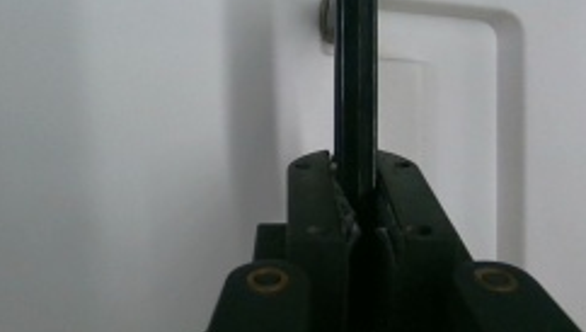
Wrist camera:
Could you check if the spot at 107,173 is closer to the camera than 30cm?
yep
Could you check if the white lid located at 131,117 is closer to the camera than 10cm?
nope
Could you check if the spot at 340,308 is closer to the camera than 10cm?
yep
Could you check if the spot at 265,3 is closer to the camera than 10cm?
nope
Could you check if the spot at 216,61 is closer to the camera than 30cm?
yep
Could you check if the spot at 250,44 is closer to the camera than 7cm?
nope
